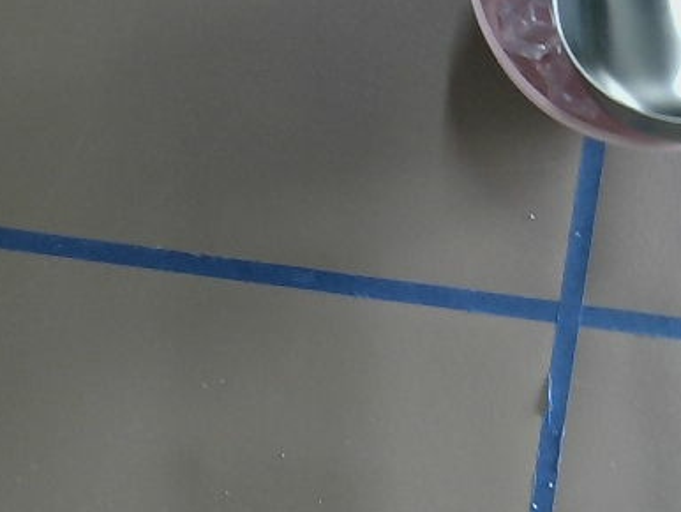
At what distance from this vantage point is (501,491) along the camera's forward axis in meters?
0.36

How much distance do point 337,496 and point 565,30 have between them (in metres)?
0.22

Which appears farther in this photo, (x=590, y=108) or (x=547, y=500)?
(x=547, y=500)

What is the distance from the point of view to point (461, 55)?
364 mm

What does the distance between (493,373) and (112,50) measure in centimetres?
22.5

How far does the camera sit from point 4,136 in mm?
387

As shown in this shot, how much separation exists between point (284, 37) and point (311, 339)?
0.14 meters

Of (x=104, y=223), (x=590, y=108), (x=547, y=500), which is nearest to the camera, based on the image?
(x=590, y=108)

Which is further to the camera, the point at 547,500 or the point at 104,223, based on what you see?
the point at 104,223

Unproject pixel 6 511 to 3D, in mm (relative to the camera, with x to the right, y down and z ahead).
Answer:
(-152, 117, 382)

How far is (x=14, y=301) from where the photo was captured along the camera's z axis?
15.14 inches

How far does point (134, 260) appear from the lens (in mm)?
379

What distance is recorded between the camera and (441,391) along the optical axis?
0.36m

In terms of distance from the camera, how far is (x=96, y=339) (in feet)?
1.25

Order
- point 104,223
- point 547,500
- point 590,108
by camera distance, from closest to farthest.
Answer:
point 590,108 → point 547,500 → point 104,223

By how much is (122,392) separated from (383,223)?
0.14 metres

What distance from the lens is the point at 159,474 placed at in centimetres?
37.4

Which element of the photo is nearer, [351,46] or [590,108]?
[590,108]

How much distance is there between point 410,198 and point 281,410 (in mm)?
111

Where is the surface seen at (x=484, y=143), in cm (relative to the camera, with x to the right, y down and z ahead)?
(6.4, -5.0, 36.1)

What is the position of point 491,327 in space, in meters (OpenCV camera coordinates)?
(0.067, 0.032, 0.359)

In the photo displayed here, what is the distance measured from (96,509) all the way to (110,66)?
20.1 cm

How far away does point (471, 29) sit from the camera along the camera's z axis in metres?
0.36
